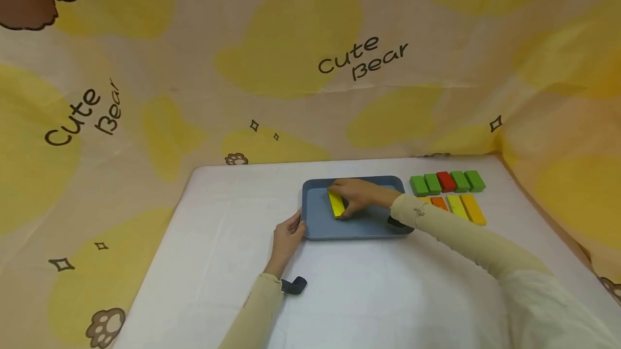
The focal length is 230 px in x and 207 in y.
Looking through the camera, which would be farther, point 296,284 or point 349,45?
point 296,284

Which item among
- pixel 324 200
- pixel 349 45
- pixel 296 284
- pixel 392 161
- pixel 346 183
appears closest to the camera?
pixel 349 45

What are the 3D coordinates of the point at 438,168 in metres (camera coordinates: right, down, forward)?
(0.365, -0.019, 0.652)

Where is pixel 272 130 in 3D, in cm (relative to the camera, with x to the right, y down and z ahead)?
(-10.6, -13.6, 64.5)

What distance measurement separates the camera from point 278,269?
48.4 centimetres

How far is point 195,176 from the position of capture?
75.7 cm

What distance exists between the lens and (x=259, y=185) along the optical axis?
71.5cm

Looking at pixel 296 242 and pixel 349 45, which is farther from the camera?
pixel 296 242

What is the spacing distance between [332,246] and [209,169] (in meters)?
0.49

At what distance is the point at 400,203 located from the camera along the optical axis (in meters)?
0.46

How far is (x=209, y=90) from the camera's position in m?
0.53

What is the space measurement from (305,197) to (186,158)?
393 mm

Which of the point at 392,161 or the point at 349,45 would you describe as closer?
the point at 349,45

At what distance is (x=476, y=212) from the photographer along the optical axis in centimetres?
57.0

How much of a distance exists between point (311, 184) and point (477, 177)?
0.45 m

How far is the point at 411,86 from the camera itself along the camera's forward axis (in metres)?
0.52

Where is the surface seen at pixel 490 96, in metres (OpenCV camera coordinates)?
(0.410, -0.198, 0.518)

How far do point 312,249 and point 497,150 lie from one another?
60.3cm

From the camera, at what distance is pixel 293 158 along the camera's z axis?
750mm

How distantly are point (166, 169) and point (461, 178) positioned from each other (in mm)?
805

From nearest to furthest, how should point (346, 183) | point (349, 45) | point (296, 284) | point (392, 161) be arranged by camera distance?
point (349, 45) < point (296, 284) < point (346, 183) < point (392, 161)

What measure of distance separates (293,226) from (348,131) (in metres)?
0.32

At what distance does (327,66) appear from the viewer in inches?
19.00
